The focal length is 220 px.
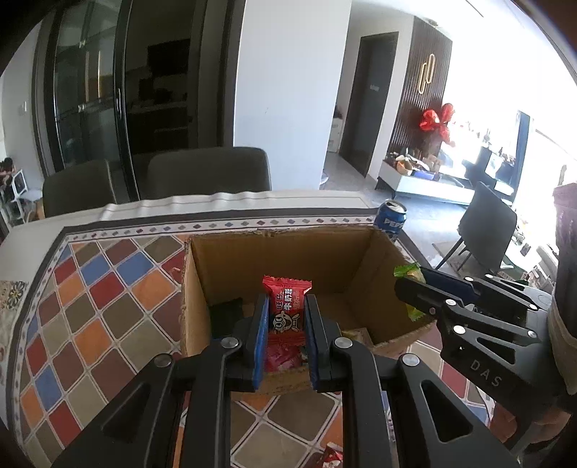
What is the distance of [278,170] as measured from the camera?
1390mm

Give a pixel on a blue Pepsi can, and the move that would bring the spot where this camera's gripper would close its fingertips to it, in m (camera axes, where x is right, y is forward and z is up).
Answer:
[391, 216], offset (0.215, 0.279, 0.092)

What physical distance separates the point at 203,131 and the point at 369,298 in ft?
4.796

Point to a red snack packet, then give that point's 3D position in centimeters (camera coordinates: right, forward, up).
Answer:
(287, 299), at (0.1, 11.9, -3.0)

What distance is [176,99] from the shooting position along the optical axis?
2.404 m

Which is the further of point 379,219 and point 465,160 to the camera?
point 465,160

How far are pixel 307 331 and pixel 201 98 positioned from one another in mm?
1524

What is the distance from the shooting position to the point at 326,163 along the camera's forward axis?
295.5 centimetres

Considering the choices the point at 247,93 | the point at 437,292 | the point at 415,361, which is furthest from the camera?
the point at 247,93

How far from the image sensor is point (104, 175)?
542 millimetres

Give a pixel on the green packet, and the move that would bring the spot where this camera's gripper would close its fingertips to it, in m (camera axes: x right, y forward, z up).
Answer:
(409, 274), offset (0.091, 0.012, 0.013)

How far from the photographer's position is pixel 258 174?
62.2 centimetres

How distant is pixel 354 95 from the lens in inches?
106.07

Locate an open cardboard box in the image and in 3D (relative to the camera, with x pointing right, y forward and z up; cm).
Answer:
(289, 252), at (0.4, 26.3, -0.9)

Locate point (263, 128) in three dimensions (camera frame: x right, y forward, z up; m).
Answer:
(-0.129, 1.173, 0.682)

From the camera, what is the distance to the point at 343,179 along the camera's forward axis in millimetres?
2621

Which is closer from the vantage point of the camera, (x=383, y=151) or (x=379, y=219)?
(x=379, y=219)

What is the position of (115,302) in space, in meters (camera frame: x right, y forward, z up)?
(-0.297, 0.294, -0.102)

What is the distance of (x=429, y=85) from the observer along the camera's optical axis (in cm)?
160.9

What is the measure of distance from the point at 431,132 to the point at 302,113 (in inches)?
74.09

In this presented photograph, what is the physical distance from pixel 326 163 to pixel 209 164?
269.9cm
